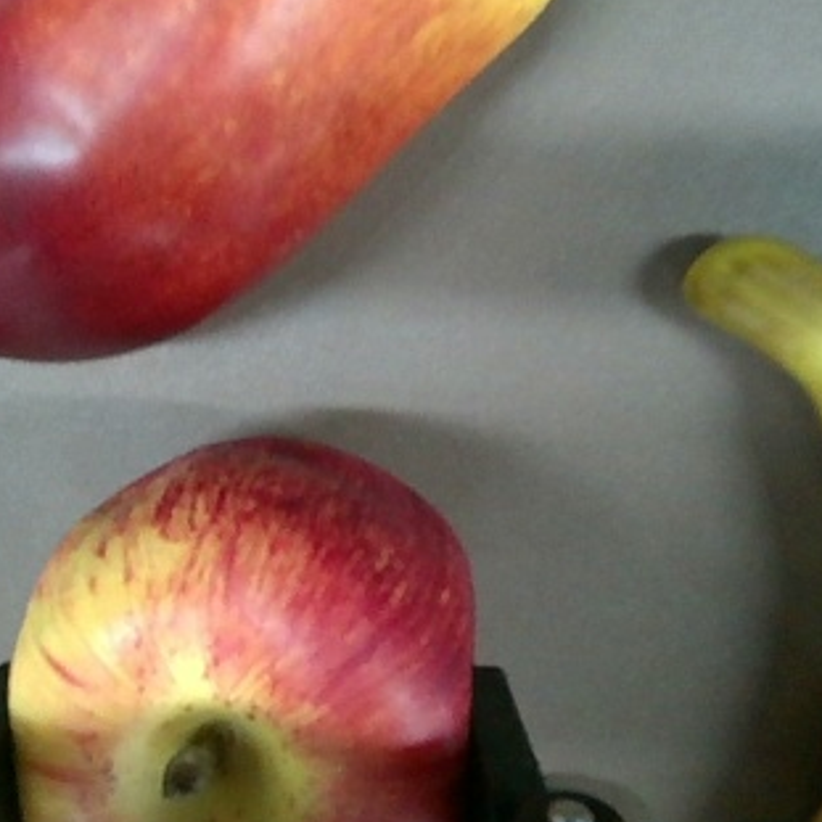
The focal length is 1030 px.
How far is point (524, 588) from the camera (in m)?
0.197
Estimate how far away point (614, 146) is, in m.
0.184
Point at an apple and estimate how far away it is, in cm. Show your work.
Location: (241, 667)
Opposite edges: (10, 694), (467, 720)
Size in the image = sqrt((467 - 10)^2 + (720 - 694)^2) = 458 px
True size: about 5.9 cm
Depth = focal length * true size / size in the image = 1030 * 5.9 / 458 = 13.3 cm
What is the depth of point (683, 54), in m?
0.181
